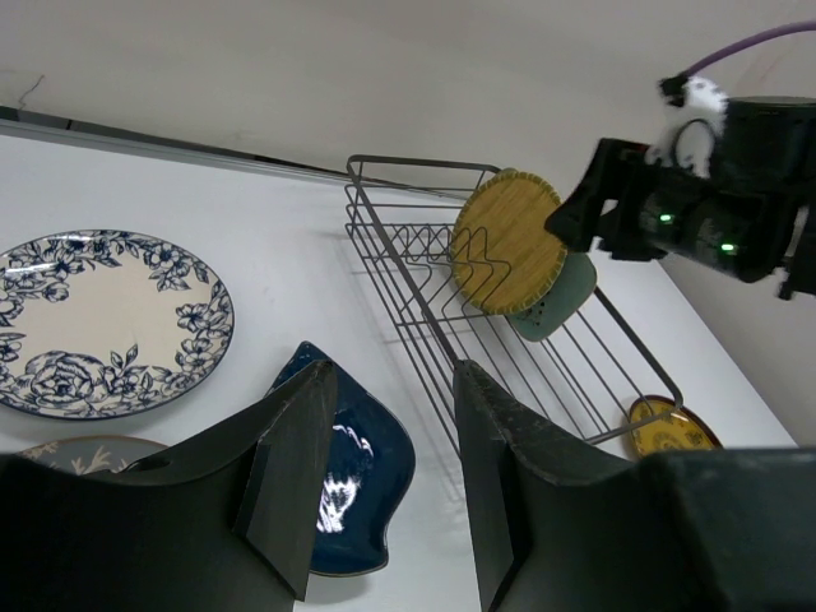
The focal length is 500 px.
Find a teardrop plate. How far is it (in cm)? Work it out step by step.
Pixel: (362, 478)
Edges: (355, 575), (377, 401)
Span in the image = sqrt((377 - 355)**2 + (575 - 401)**2) = 175 px
Real span ~ 15.3 cm
Distance from the camera = focal length * real span / span in the image = 500 * 15.3 / 175 = 43.7 cm
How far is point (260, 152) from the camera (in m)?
0.711
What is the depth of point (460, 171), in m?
0.823
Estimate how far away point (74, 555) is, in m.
0.041
